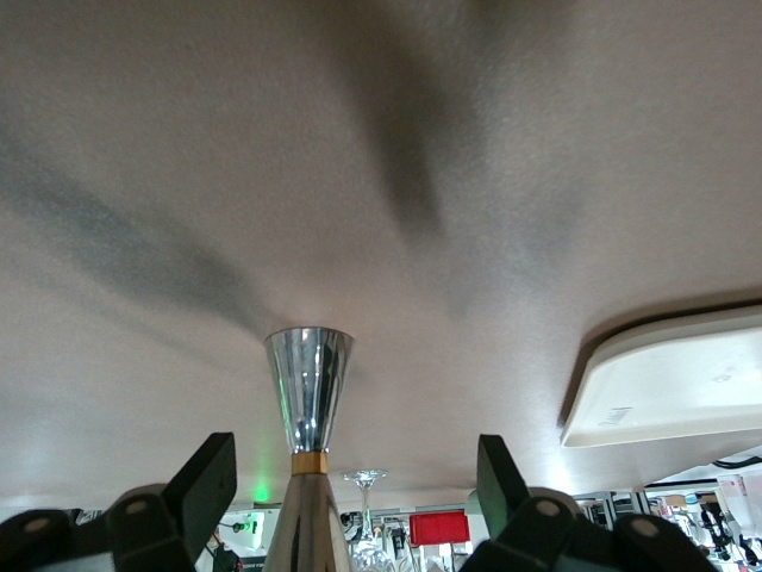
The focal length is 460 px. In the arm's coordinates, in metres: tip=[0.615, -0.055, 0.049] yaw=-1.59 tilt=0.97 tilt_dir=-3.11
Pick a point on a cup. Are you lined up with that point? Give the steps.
Cup: at (308, 387)
Where the gripper would land if it went straight down: (348, 325)
Gap right in the picture ≈ -0.019 m
Gap up in the picture ≈ -0.015 m
Picture right, in the arm's axes = (cos(yaw), sin(yaw)) = (cos(-1.59), sin(-1.59)) = (-0.019, -1.000)
Picture up, in the arm's axes = (-sin(yaw), cos(yaw)) = (1.000, -0.019)
Move = gap right × picture right + gap up × picture up = -0.019 × (-0.019, -1.000) + (-0.015) × (1.000, -0.019) = (-0.015, 0.019) m
New position = tip + move = (0.615, -0.055) + (-0.015, 0.019) = (0.600, -0.036) m
Length of the move = √((-0.015)² + 0.019²) = 0.024 m
Lined up (within 0.02 m)? 0.024 ≥ 0.02, so no
